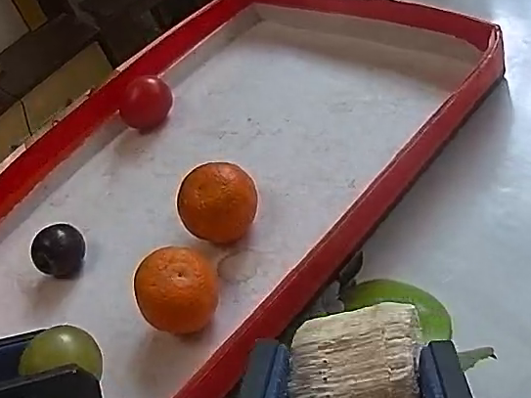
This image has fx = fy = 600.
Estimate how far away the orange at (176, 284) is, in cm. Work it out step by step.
True size ≈ 3.5 cm
Edges: (176, 246), (176, 333)
Apparent size = 333 − 246 = 87 px
Distance from the camera = focal length × true size ÷ apparent size = 600 × 3.5 ÷ 87 = 24.1 cm
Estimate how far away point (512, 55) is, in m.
0.32
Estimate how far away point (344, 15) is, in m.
0.36
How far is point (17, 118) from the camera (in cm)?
158.4
